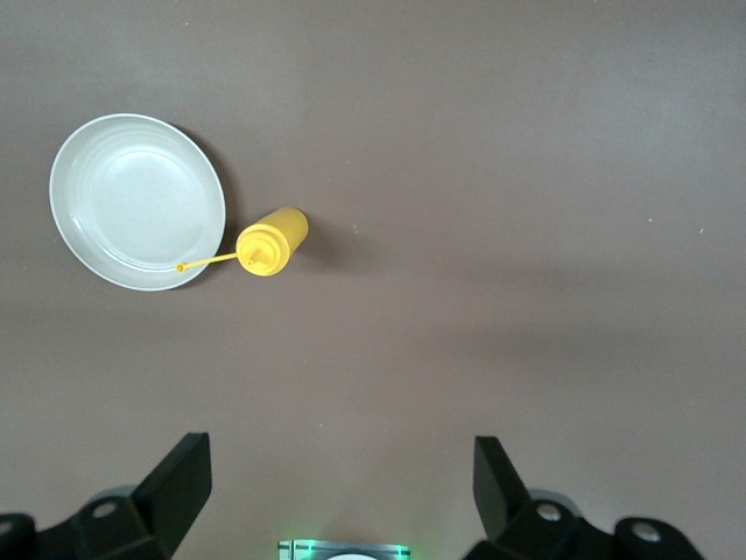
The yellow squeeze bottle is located 258 millimeters from the end effector's fingertips.
